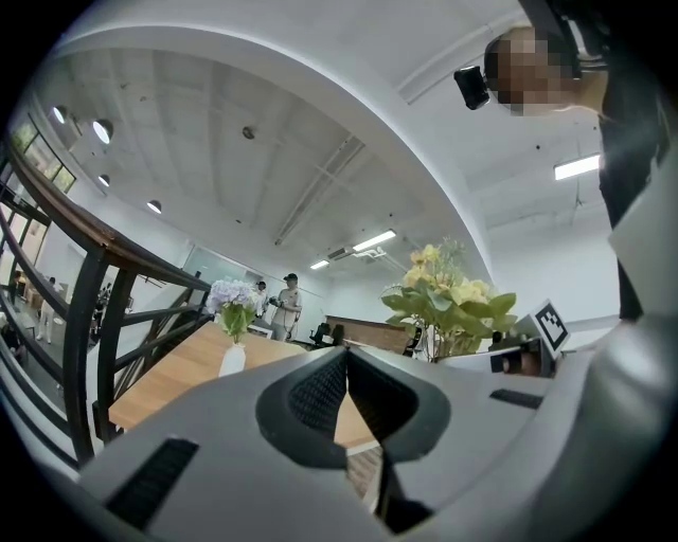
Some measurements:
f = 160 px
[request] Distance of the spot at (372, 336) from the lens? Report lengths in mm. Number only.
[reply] 4242
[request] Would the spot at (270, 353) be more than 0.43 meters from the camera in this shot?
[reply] yes
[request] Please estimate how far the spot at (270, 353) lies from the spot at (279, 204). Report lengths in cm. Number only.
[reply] 338.0
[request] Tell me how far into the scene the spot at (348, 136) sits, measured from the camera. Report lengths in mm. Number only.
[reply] 1770
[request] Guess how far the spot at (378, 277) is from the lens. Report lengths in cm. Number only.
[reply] 464.0
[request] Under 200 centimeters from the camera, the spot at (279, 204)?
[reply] no
